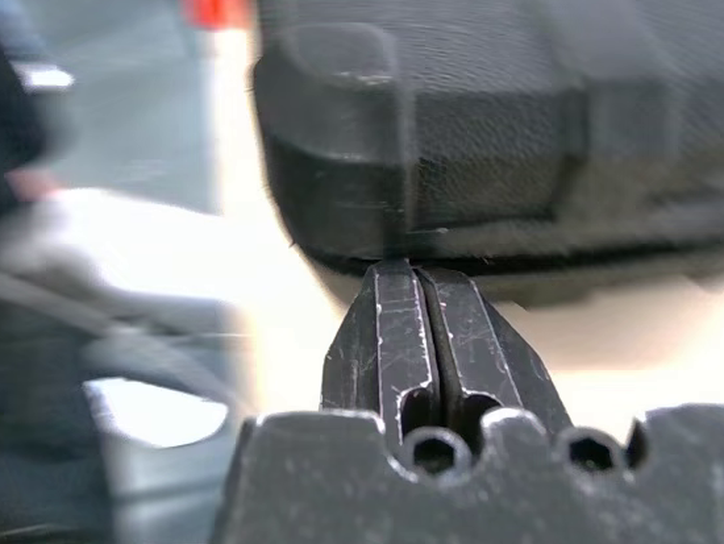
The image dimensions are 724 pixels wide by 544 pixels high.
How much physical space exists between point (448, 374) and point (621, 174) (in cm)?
5.4

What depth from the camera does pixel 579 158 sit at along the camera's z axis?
3.52 inches

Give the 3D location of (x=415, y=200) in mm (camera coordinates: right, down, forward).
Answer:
(9, -13, 91)

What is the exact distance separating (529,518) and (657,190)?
82mm

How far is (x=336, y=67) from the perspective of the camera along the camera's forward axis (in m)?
0.089

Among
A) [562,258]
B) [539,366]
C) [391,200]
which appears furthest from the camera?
[562,258]

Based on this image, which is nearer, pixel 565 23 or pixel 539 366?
pixel 539 366

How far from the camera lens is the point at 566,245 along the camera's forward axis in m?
0.109

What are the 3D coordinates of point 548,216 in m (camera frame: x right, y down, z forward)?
(0.037, -0.011, 0.101)

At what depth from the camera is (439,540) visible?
0.134 ft

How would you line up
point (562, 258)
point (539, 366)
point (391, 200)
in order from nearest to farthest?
point (539, 366)
point (391, 200)
point (562, 258)

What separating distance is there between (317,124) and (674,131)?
0.204 ft

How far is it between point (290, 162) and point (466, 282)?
0.037 m

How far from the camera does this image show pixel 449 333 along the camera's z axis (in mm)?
71

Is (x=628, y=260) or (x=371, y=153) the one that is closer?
(x=371, y=153)

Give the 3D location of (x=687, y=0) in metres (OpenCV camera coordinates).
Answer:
(0.063, -0.053, 0.097)

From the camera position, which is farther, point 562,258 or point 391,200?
point 562,258

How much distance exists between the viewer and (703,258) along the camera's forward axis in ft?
0.394

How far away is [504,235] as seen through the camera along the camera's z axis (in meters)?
0.100

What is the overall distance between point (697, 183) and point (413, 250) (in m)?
0.058

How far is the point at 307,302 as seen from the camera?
0.470ft

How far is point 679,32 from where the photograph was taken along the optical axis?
93mm

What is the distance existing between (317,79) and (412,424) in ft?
0.195
